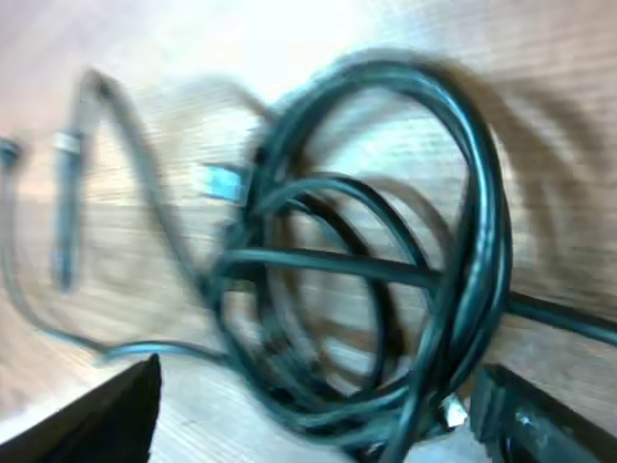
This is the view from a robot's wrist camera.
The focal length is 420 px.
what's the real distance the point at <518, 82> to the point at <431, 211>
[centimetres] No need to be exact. approx. 4 centimetres
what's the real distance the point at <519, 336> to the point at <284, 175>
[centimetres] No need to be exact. approx. 10 centimetres
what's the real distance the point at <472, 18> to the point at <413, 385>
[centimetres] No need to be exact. approx. 10 centimetres
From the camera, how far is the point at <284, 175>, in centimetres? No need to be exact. approx. 16 centimetres
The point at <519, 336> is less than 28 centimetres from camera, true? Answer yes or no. yes
